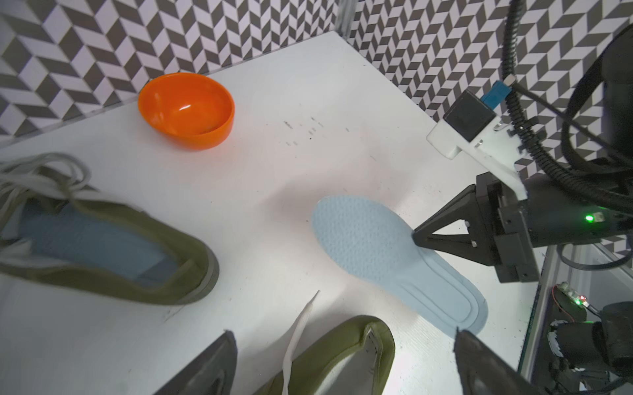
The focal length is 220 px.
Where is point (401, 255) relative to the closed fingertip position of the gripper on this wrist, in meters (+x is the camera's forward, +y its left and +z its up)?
(0.144, -0.079, -0.001)

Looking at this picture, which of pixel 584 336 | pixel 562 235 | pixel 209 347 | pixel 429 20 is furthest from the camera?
pixel 429 20

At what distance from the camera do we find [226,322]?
262mm

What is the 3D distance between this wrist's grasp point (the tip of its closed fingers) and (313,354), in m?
0.193

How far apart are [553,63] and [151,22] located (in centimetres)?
67.8

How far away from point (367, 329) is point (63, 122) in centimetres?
49.9

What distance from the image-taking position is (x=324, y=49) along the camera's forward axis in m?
0.547

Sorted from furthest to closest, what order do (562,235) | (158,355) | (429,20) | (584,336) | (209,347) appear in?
(429,20) > (584,336) > (158,355) > (562,235) > (209,347)

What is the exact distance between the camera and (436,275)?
0.796 ft

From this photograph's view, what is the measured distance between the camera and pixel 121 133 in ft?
1.076

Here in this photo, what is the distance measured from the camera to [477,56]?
0.469 meters

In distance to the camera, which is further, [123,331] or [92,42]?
[92,42]

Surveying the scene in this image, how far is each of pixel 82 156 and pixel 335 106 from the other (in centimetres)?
41.4

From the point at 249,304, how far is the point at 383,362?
18.0 cm

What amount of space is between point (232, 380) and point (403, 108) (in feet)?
1.888

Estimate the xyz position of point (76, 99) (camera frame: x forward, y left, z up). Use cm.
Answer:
(31.6, 35.8, 14.1)

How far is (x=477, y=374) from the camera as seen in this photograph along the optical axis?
75 millimetres

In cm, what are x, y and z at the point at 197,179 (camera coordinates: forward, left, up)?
(32.5, 19.0, 3.5)

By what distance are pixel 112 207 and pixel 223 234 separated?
13.0cm

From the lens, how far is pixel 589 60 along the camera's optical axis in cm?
37.2

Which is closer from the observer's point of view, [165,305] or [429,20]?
[165,305]

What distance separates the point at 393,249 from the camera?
23.9 centimetres

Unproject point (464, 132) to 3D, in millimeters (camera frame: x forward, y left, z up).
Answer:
(187, -115, 57)

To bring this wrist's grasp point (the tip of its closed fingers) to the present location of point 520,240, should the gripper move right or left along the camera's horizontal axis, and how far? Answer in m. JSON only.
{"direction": "right", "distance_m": 0.143}

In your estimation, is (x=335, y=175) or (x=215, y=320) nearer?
(x=215, y=320)

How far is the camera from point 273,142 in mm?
389

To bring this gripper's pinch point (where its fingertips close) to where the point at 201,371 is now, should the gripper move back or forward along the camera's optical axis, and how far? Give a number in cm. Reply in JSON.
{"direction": "back", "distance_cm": 2.7}
